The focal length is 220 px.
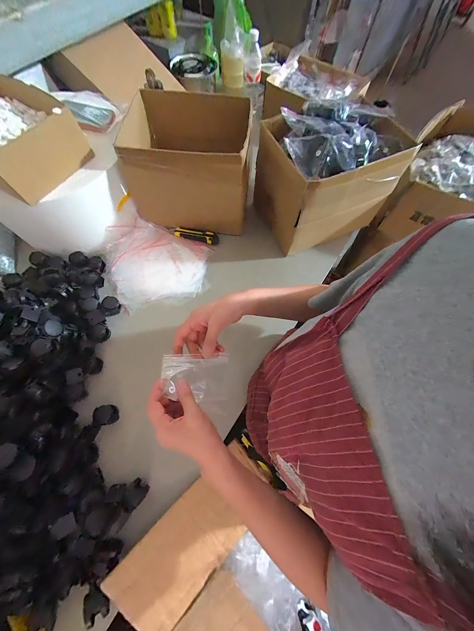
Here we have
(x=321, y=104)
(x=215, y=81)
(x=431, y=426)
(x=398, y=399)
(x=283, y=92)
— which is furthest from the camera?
(x=215, y=81)

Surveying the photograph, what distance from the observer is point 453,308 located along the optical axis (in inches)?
7.22

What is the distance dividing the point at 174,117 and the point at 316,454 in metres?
0.909

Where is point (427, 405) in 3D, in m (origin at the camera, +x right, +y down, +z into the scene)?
(0.151, 0.072, 0.178)

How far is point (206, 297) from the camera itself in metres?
0.645

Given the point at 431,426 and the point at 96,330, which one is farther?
the point at 96,330

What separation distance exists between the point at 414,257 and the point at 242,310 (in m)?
0.263

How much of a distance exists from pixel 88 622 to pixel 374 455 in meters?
0.569

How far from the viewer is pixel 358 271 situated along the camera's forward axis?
1.019 feet

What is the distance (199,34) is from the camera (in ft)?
3.430

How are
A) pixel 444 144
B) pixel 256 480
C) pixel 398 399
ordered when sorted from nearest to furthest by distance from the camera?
pixel 398 399, pixel 256 480, pixel 444 144

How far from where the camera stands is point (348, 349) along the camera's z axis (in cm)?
23.9

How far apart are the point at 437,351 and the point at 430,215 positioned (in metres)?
0.690

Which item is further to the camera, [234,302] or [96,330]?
[96,330]

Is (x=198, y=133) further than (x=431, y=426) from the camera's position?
Yes

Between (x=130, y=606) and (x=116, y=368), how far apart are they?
434 mm

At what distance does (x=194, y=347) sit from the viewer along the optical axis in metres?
0.429

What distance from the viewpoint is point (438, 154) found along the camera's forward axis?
0.702 meters

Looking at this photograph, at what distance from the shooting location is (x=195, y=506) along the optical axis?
1.528 ft

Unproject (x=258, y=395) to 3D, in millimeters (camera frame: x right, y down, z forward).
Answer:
(40, 152, 425)

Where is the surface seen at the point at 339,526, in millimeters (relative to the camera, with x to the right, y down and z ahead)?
(96, 197, 210)

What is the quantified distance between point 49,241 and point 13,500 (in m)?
0.589

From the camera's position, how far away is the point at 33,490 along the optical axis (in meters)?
0.412
